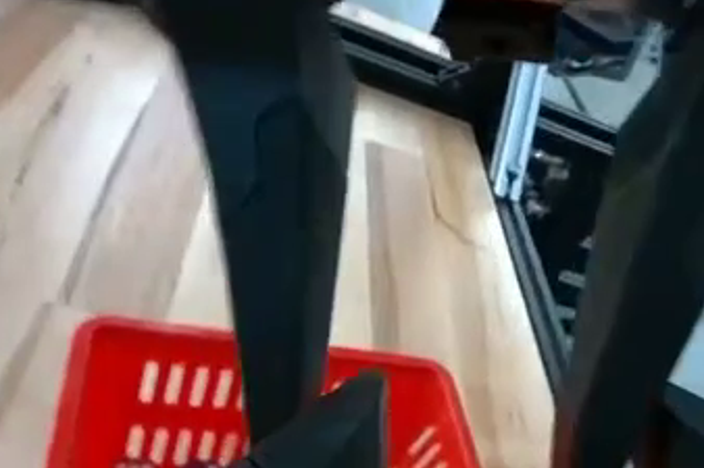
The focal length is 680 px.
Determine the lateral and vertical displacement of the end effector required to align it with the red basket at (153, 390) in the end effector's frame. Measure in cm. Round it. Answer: left 10 centimeters / down 4 centimeters
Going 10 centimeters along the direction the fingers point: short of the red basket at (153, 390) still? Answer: no
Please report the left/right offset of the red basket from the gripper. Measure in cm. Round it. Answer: left 10 centimeters
